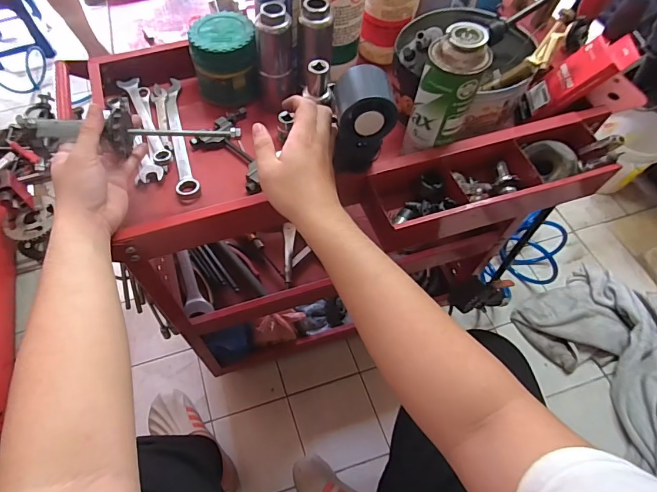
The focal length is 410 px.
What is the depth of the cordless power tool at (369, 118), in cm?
46.9
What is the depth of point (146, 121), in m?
0.619
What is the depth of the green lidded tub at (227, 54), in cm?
62.4
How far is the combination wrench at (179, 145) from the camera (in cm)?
61.8
